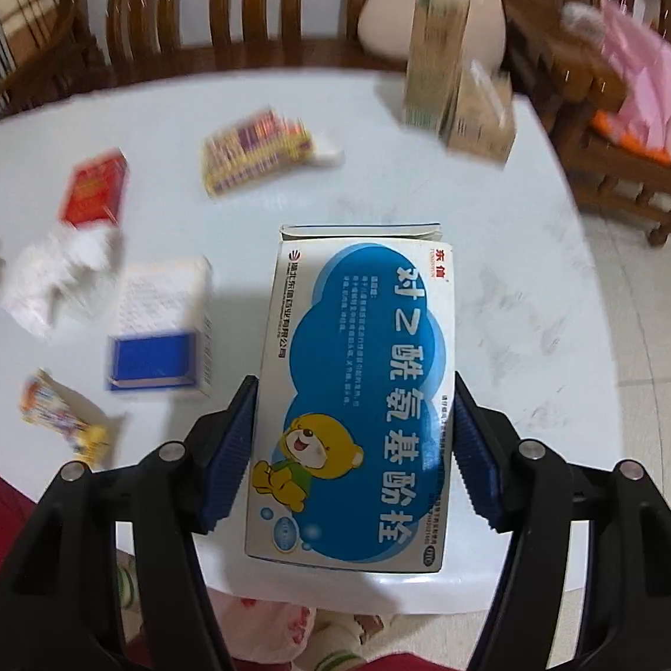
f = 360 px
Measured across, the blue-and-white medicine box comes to 0.054 metres.
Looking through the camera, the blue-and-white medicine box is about 0.097 metres away.
